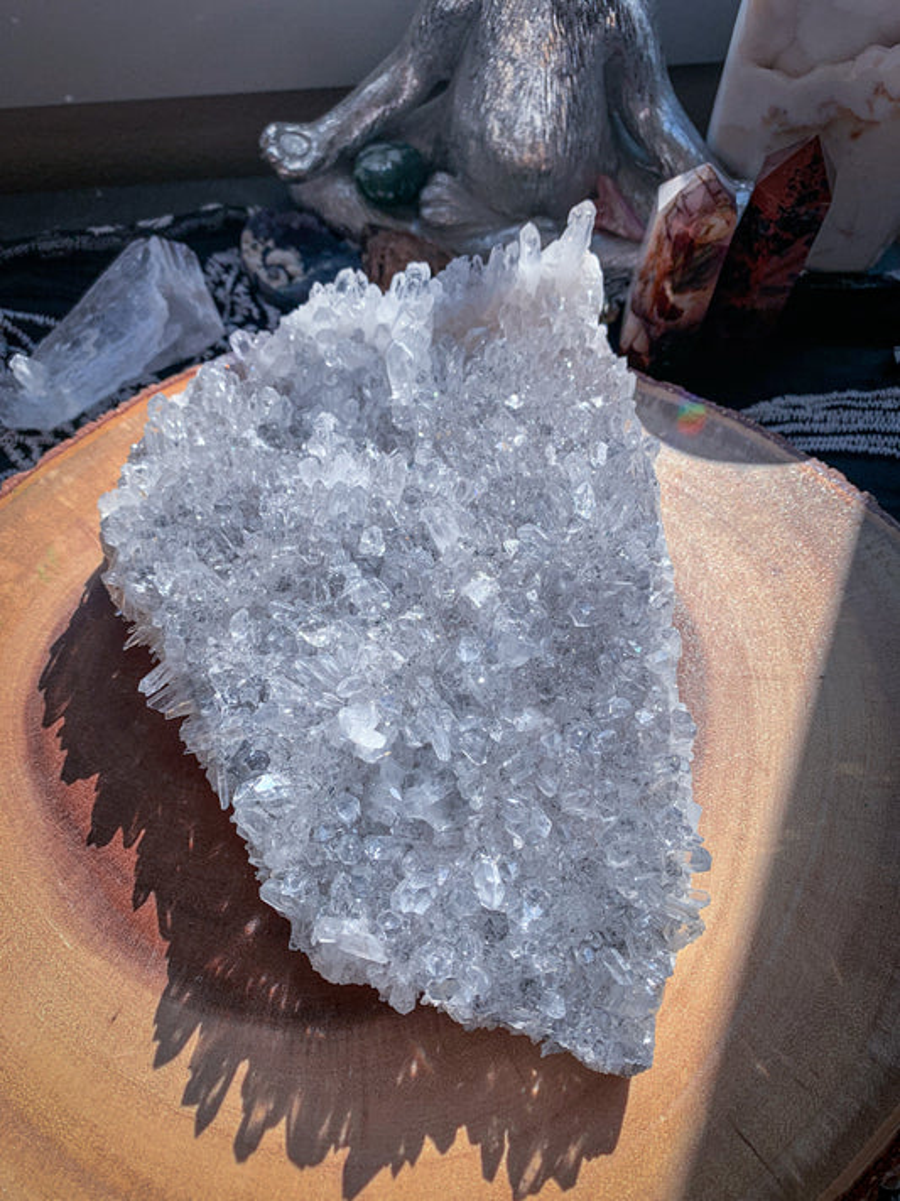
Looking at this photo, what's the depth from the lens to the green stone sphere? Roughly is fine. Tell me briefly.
Estimated at 16 inches.
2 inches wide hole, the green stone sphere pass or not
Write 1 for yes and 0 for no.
1
